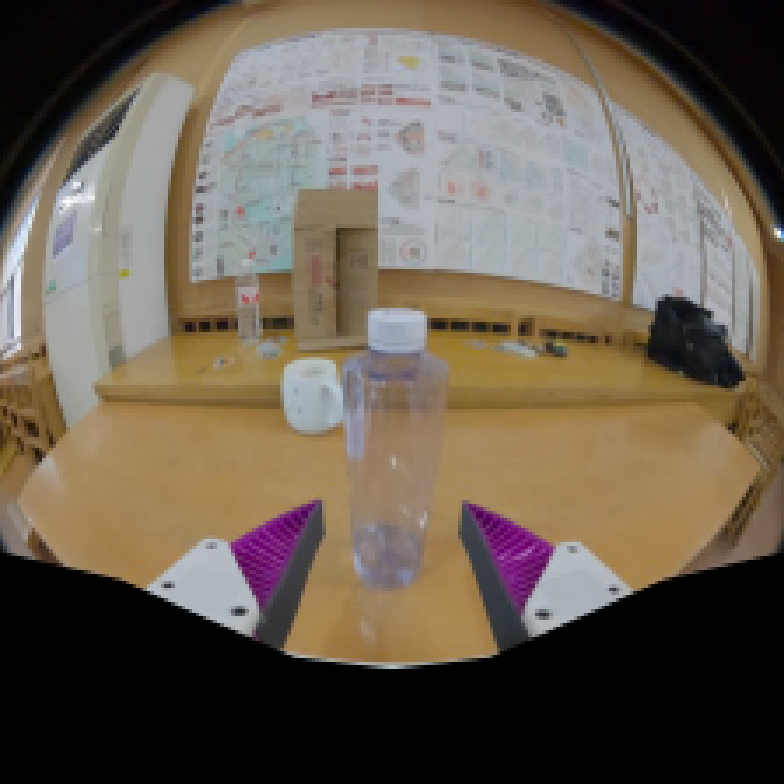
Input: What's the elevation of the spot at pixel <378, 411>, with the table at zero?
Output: It's 18.3 centimetres up.
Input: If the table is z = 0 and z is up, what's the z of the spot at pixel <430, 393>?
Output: It's 19.2 centimetres up.
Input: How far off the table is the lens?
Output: It's 26.2 centimetres up.
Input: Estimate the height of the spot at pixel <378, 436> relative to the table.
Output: Its height is 16.8 centimetres.
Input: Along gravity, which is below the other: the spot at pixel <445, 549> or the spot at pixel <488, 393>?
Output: The spot at pixel <445, 549> is lower.
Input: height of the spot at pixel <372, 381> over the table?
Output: Its height is 20.0 centimetres.
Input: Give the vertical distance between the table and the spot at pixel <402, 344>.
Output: Its height is 21.7 centimetres.
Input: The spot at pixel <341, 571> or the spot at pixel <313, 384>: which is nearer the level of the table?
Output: The spot at pixel <341, 571> is lower.
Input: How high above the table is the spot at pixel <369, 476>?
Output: It's 13.7 centimetres up.
